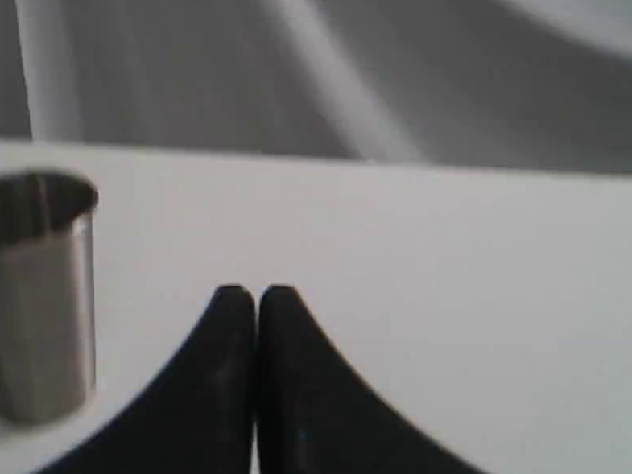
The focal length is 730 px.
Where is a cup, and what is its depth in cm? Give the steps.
Pixel: (10, 220)
Opposite edges: (12, 173), (12, 422)
Apparent size = 422 - 173 = 249 px
Physical size ≈ 14.8 cm
Distance = focal length * physical size / apparent size = 730 * 14.8 / 249 = 43.4 cm
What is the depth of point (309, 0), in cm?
144.1
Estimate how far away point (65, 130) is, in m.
1.602
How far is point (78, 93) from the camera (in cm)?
159.1
